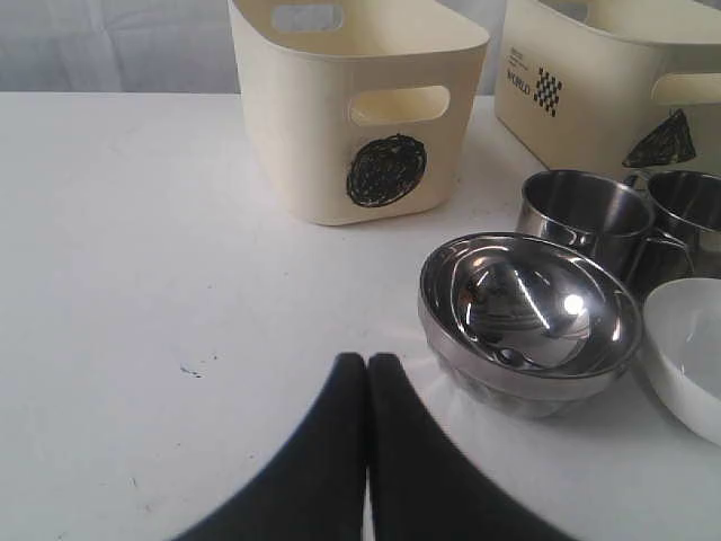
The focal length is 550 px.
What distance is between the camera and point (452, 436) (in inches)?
11.68

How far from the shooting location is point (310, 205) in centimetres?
44.5

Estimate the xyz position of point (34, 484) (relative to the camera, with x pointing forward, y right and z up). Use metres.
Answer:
(0.262, -0.152, -0.112)

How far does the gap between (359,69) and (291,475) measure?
0.331m

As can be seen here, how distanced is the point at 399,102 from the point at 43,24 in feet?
1.499

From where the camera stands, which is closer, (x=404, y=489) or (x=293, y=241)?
(x=404, y=489)

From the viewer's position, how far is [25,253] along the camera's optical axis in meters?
0.408

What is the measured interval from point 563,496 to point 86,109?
601mm

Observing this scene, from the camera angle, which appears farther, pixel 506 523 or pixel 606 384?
pixel 606 384

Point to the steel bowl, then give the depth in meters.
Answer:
(530, 321), 0.311 meters

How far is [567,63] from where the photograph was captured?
19.80 inches

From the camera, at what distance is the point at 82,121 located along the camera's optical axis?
600 mm

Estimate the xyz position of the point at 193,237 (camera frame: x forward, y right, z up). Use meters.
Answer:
(0.437, -0.130, 0.007)

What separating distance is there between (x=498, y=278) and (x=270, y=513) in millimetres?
284

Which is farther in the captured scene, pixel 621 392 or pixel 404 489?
pixel 621 392

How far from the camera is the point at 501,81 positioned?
2.077 feet

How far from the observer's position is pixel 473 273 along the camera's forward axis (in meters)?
0.333

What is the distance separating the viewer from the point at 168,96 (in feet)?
2.189
